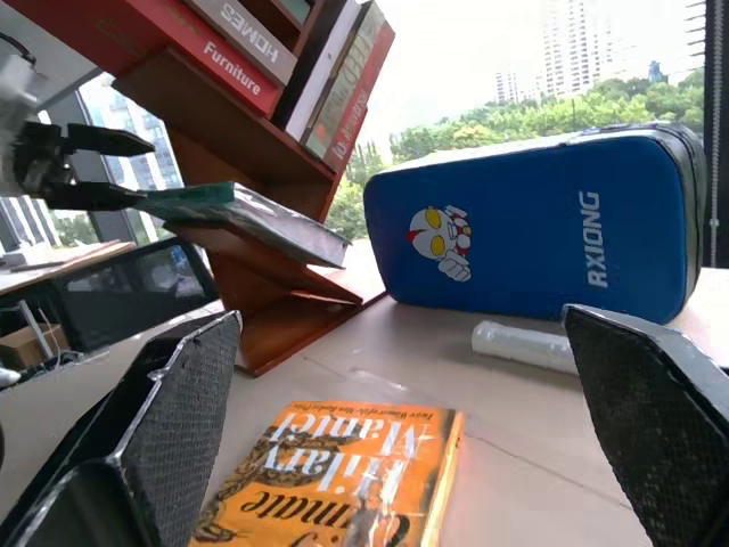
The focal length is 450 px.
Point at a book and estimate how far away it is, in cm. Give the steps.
Position in the image: (340, 473)
Endpoints: (232, 474), (453, 474)
Apparent size = 453 − 232 = 221 px
Actual size ≈ 15.3 cm
Distance from the camera = focal length × actual size / apparent size = 450 × 15.3 / 221 = 31.2 cm
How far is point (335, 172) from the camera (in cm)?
50.5
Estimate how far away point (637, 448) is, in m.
0.075
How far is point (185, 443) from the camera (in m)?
0.073
